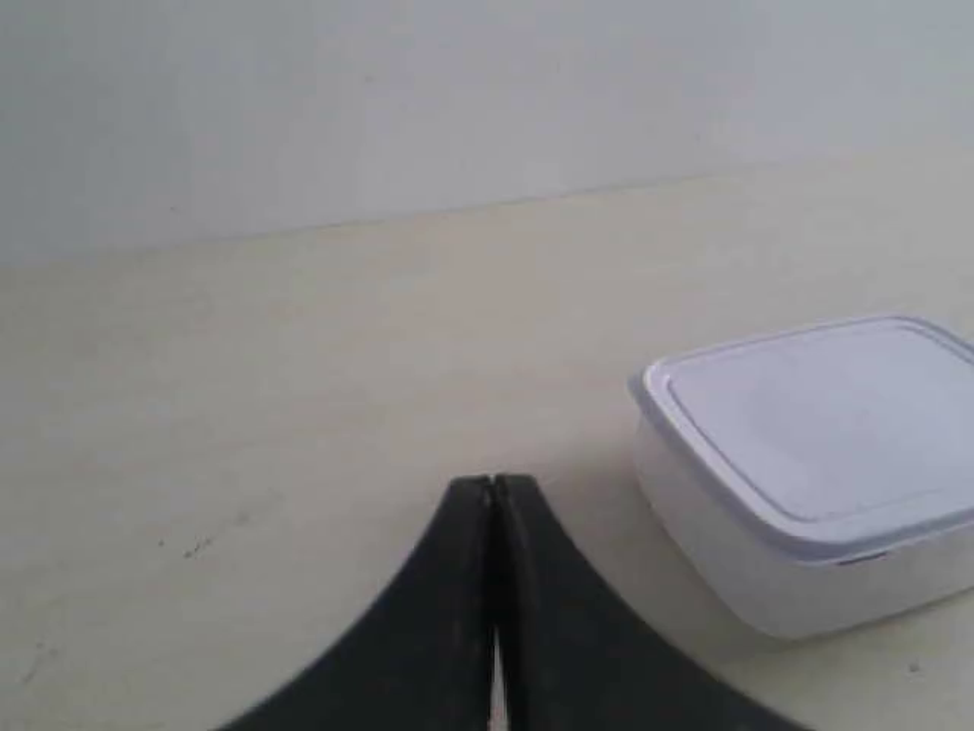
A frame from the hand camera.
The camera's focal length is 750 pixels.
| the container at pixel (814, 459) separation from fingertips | 0.244 m. |
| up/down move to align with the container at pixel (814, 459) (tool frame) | 0.091 m down. |
